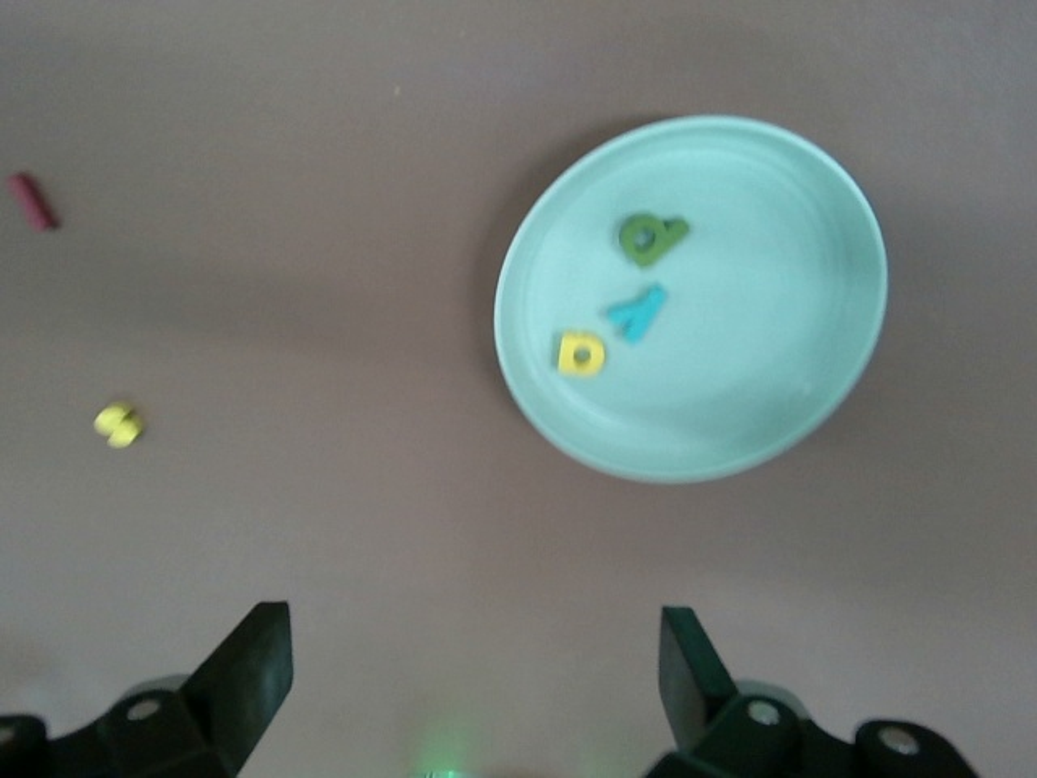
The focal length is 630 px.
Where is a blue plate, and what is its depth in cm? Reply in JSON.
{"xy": [757, 341], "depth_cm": 35.0}
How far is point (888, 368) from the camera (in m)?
0.361
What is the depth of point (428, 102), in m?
0.299
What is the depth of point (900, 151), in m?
0.304
